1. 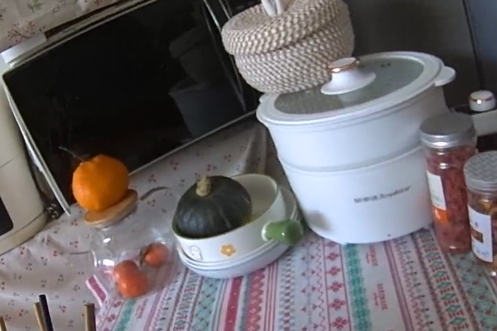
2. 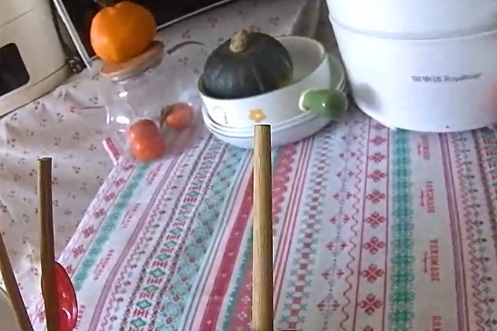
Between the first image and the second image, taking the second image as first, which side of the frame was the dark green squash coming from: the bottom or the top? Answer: The top.
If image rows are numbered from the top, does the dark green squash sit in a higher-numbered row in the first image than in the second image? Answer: Yes.
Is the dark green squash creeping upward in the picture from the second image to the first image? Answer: No.
